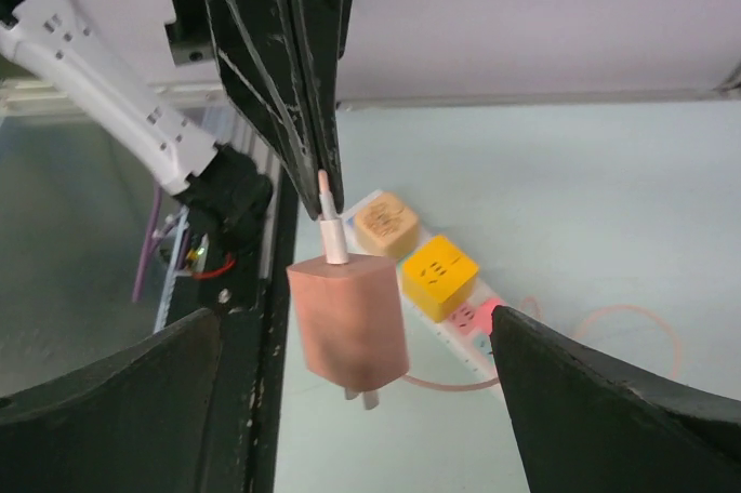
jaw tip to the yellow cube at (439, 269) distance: 13.4 inches
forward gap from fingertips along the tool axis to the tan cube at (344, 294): 0.3 inches
